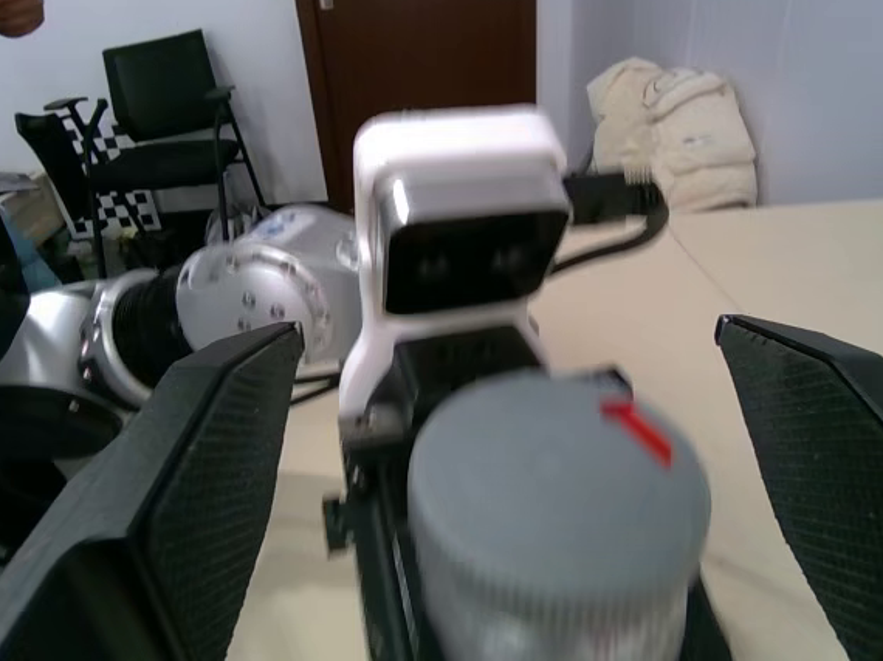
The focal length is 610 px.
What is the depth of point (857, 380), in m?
0.071
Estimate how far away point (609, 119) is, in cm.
127.0
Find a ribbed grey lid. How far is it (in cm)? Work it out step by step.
Pixel: (549, 513)
Edges: (409, 479), (709, 518)
Span in pixels = √((709 - 409)² + (518 - 479)²) = 303 px
Physical span ≈ 4.6 cm
Distance from the camera = focal length · physical span / span in pixels = 610 · 4.6 / 303 = 9.3 cm
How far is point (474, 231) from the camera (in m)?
0.131
